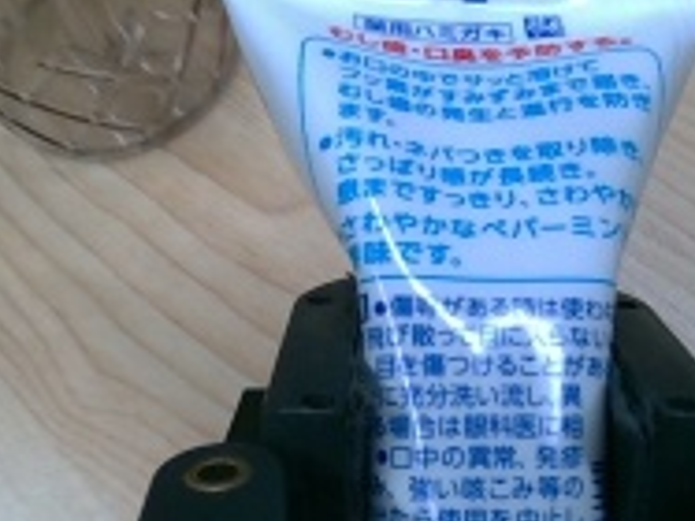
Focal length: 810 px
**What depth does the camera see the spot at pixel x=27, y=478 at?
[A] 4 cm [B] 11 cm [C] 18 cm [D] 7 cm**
C

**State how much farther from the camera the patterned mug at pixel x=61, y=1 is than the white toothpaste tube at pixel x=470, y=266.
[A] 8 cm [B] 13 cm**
A

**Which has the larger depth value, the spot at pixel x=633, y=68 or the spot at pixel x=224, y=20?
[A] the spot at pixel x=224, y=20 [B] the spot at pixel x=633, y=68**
A

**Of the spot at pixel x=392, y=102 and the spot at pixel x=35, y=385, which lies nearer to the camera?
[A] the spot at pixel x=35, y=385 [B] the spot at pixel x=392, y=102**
B

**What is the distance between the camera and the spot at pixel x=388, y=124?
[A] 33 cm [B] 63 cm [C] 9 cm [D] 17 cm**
C

